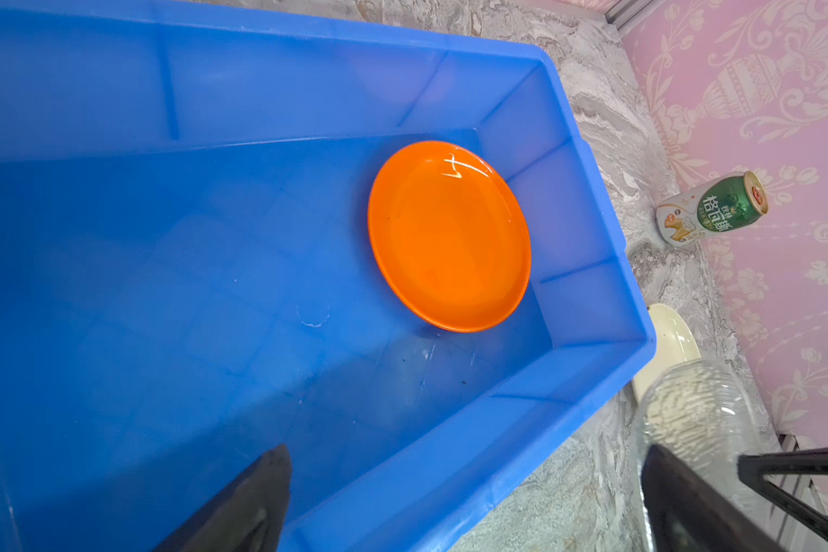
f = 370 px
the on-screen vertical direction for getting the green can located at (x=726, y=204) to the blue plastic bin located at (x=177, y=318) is down
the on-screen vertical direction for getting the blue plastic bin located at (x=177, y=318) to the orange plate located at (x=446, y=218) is up
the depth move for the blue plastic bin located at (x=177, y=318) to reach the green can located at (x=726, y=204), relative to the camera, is farther
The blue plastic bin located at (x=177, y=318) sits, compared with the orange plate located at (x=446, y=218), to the left in the photo.
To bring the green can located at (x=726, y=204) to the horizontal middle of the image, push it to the left.
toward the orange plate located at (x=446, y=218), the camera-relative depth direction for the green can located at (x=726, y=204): closer
